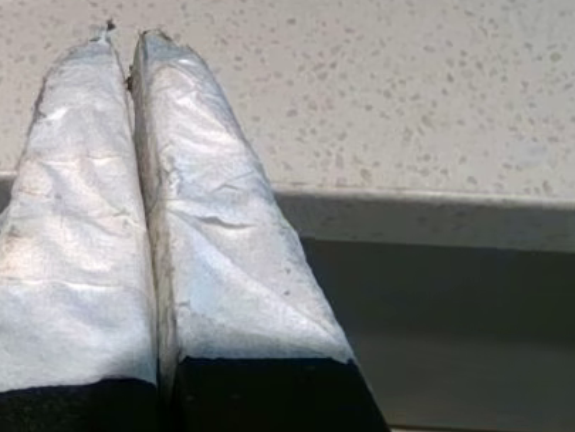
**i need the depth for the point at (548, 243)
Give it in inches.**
15.2 in

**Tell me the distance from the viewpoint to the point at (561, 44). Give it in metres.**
0.390 m

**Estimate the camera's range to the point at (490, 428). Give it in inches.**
28.9 in

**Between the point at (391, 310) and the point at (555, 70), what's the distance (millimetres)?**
168 mm

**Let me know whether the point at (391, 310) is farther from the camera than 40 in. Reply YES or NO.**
NO

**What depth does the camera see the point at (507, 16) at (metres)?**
0.394 m

